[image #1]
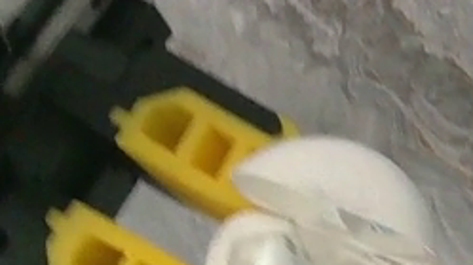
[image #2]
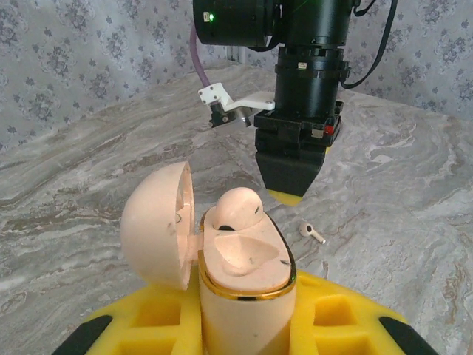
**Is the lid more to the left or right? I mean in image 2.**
left

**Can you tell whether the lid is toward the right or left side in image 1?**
right

